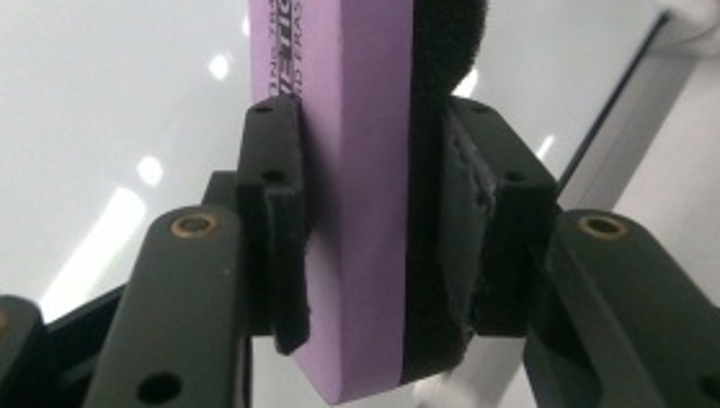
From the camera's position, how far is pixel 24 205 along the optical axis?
182 millimetres

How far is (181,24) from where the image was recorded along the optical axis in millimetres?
195

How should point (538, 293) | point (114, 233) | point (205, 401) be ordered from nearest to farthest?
1. point (205, 401)
2. point (538, 293)
3. point (114, 233)

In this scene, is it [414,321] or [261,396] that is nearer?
[414,321]

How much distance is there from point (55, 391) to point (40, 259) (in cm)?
13.8

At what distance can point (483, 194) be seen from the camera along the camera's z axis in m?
0.089

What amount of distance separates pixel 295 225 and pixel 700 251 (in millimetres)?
166

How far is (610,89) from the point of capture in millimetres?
208

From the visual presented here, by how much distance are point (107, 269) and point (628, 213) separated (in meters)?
0.188

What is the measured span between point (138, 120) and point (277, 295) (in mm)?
128

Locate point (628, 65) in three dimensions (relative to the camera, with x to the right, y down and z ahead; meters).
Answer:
(0.099, -0.051, 0.210)

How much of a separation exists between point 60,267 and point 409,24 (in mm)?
147

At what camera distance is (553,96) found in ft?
0.673

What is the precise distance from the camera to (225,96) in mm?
192

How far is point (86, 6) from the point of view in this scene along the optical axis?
0.194m

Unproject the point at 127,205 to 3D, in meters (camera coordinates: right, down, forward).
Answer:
(-0.078, 0.000, 0.185)

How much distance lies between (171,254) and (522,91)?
0.535 feet

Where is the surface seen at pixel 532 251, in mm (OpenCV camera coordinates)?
(26, 7, 87)

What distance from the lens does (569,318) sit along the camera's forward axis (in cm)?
7.8

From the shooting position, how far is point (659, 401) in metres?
0.054

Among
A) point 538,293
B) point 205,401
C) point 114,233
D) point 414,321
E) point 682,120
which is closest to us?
point 205,401

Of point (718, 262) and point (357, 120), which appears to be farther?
point (718, 262)

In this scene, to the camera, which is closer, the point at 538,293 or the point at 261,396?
the point at 538,293
